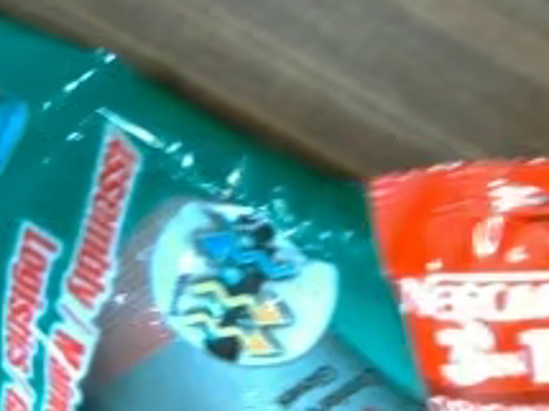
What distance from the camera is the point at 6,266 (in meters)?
0.157

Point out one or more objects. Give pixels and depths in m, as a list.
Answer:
- sachet [511, 376]: 0.113 m
- packet [49, 402]: 0.163 m

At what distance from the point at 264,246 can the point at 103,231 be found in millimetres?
29

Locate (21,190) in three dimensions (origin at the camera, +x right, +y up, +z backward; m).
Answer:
(-0.043, 0.002, -0.152)

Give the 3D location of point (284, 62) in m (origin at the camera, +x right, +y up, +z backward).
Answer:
(0.002, 0.024, -0.145)

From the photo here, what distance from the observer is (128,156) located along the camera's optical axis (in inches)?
5.66

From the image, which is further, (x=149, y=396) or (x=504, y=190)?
(x=149, y=396)

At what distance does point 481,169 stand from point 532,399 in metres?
0.034

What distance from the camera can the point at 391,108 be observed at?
0.459 feet

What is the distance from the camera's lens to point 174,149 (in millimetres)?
142

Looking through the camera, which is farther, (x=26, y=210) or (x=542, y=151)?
(x=26, y=210)

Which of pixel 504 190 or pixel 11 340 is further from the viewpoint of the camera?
pixel 11 340

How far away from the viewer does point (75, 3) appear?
157 mm

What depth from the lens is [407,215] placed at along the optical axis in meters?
0.114

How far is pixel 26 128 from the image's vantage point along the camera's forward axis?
149mm

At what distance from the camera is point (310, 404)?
14.1 cm
